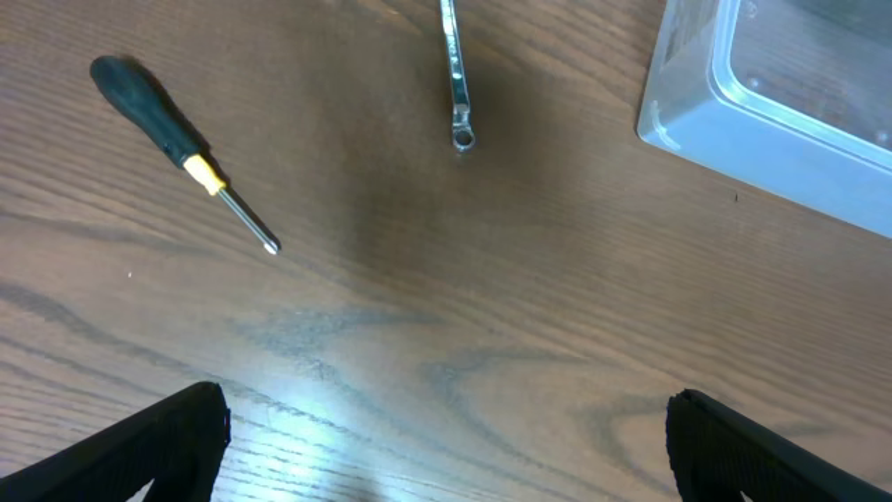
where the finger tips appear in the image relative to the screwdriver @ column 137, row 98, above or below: Below
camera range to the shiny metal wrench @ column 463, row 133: 11.9 inches
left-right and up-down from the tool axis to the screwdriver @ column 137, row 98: Left by 7.1 inches, up by 1.5 inches
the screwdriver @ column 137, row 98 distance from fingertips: 10.7 inches
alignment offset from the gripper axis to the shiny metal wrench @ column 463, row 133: Right by 0.4 inches, up by 0.4 inches
